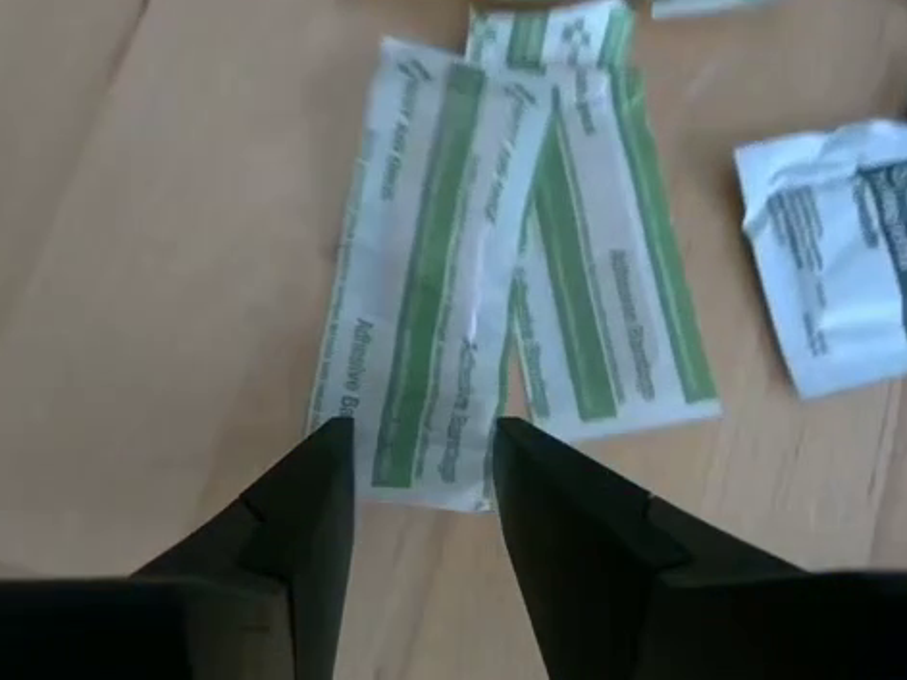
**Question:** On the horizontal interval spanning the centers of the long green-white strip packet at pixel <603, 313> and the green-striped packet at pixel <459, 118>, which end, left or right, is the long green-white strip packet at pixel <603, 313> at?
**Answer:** right

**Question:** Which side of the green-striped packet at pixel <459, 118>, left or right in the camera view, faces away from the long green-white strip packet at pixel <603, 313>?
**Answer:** left

